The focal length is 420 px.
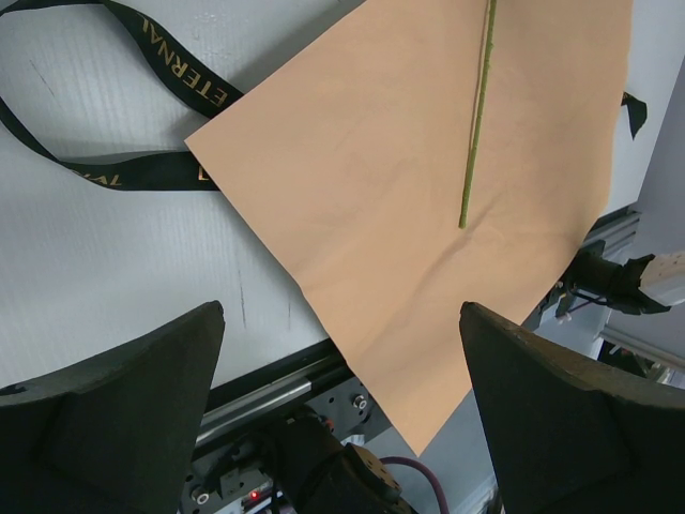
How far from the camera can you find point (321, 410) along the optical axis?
41.2 cm

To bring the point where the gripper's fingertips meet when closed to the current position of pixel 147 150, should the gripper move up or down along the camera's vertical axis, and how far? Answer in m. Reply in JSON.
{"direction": "up", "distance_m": 0.079}

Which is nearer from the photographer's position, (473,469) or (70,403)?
(70,403)

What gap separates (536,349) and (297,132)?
0.733 feet

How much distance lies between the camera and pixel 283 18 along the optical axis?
26.1 centimetres

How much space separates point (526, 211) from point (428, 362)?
0.760 feet

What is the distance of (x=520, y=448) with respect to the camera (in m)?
0.100

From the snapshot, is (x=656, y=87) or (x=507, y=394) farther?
(x=656, y=87)

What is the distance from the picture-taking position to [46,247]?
0.220 m

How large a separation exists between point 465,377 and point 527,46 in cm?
40.8

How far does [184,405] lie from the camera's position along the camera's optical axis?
0.115m

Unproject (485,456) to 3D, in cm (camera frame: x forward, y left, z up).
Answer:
(77.5, -25.8, -35.5)

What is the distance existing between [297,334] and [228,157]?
16.4 cm

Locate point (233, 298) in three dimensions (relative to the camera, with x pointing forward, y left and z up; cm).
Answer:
(30.6, 7.9, -2.6)

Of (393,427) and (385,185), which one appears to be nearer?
(385,185)

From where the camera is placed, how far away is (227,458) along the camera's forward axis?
1.155 feet

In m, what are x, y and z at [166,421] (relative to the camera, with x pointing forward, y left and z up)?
(0.104, 0.043, -0.039)

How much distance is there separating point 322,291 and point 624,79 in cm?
53.2

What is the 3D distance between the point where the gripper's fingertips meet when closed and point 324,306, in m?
0.206

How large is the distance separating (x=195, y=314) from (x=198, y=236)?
0.155 m

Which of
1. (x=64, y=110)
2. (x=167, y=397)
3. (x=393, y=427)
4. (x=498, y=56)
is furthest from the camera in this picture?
(x=393, y=427)

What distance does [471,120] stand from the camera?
0.409m

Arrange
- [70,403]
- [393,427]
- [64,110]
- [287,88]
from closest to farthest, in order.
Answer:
[70,403], [64,110], [287,88], [393,427]

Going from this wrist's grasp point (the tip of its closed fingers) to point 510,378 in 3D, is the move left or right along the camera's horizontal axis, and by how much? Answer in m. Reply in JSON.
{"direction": "right", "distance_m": 0.043}

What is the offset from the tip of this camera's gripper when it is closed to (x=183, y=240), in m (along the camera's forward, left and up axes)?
(0.117, 0.099, 0.031)

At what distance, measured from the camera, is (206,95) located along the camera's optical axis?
240 millimetres

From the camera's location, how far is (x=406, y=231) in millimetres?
399
